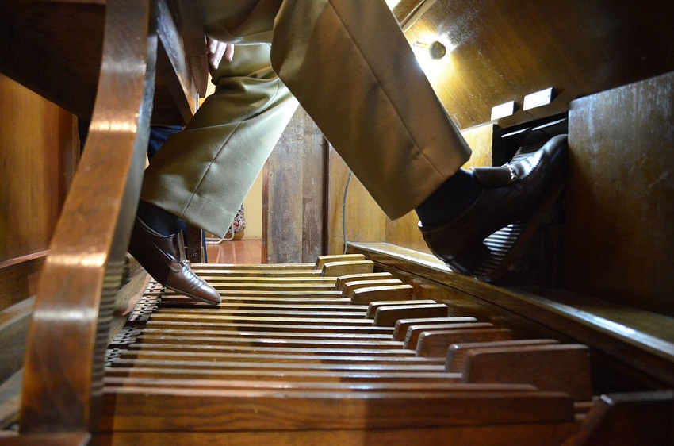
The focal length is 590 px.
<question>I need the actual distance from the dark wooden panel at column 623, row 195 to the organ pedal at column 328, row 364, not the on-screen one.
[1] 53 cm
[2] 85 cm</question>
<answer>1</answer>
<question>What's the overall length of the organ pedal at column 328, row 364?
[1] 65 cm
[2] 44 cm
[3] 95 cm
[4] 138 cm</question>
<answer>1</answer>
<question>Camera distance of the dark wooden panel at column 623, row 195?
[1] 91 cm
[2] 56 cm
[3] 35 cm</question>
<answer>1</answer>
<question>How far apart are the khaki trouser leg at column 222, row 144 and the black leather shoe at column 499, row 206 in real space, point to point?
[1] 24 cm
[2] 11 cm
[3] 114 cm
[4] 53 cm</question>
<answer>4</answer>
